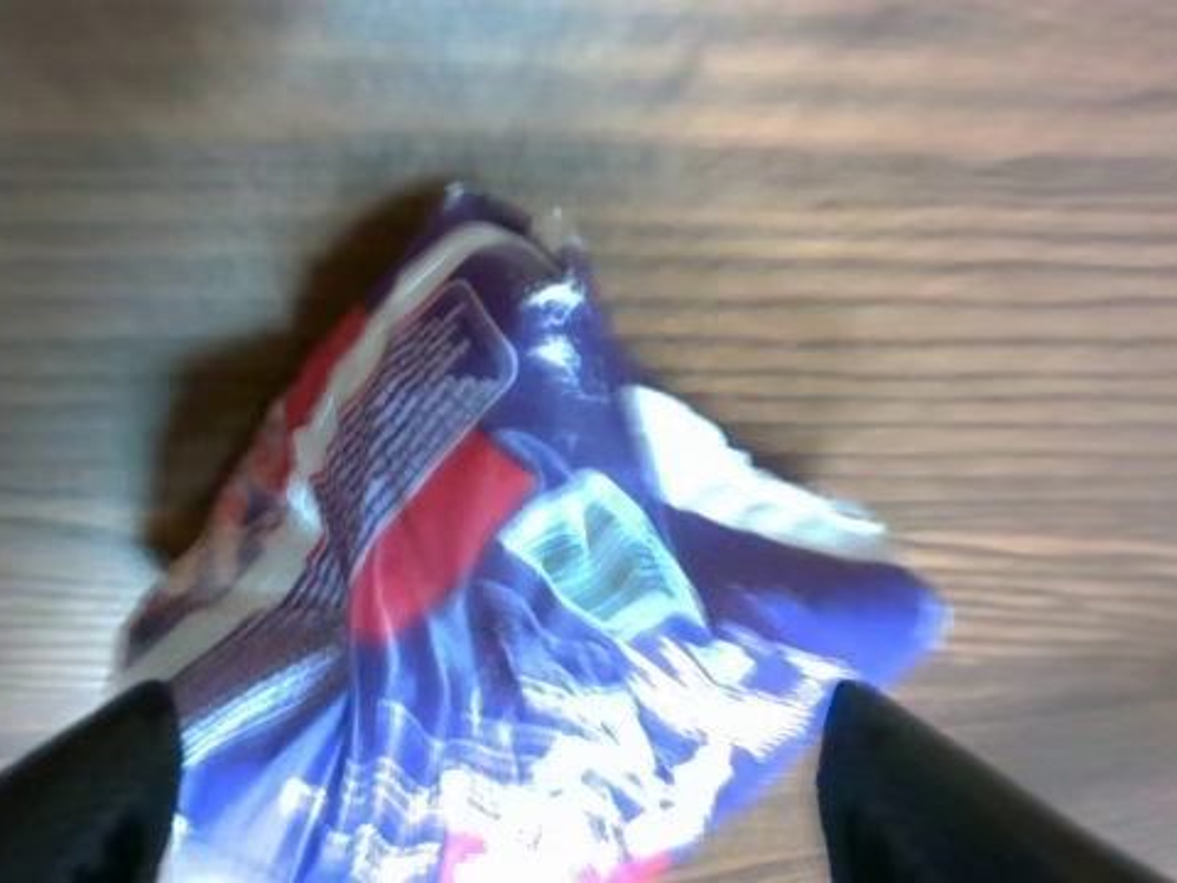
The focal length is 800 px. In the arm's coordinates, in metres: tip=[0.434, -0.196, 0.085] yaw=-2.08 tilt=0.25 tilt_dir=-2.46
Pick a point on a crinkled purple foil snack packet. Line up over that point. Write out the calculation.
Crinkled purple foil snack packet: at (508, 626)
Where the gripper would land: (440, 579)
Error right in the image ≈ 0.011 m
Error up in the image ≈ -0.009 m
Image right, in the arm's axes = (cos(yaw), sin(yaw)) = (cos(-2.08), sin(-2.08)) = (-0.487, -0.873)
Image up, in the arm's axes = (-sin(yaw), cos(yaw)) = (0.873, -0.487)
Move = error right × image right + error up × image up = 0.011 × (-0.487, -0.873) + (-0.009) × (0.873, -0.487) = (-0.013, -0.005) m
Goal = tip + move = (0.434, -0.196) + (-0.013, -0.005) = (0.421, -0.201) m
Distance to move = √((-0.013)² + (-0.005)²) = 0.014 m
Already lined up (within 0.02 m)? 0.014 < 0.02, so yes
